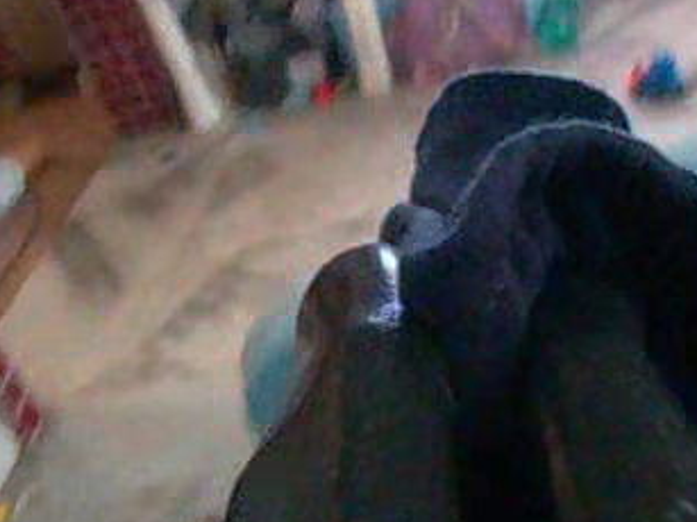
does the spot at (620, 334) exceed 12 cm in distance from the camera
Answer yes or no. No
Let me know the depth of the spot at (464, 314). Around 7.2 cm
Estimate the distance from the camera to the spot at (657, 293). Around 8.0 cm
